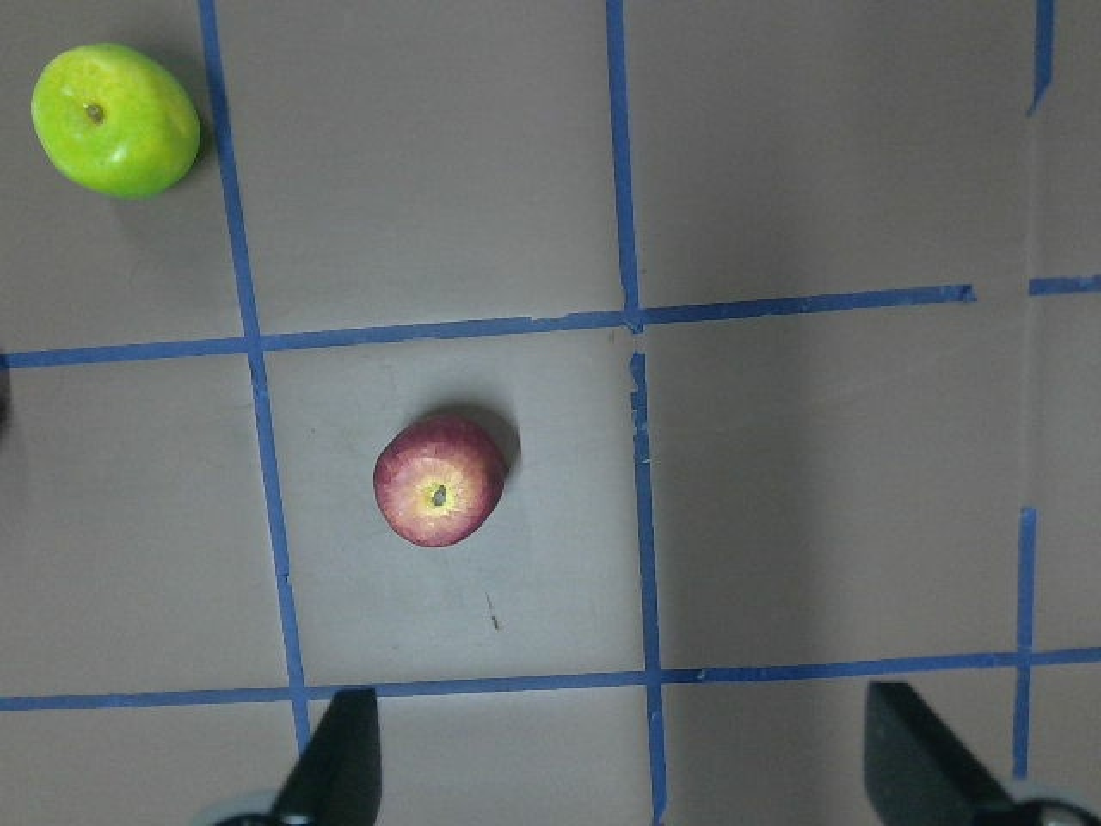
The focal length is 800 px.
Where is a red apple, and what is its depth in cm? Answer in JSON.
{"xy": [441, 468], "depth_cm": 44.9}
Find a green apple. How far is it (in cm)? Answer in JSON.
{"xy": [116, 121], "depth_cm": 42.8}
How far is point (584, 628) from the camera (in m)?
0.527
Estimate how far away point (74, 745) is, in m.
0.557
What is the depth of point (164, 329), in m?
0.505
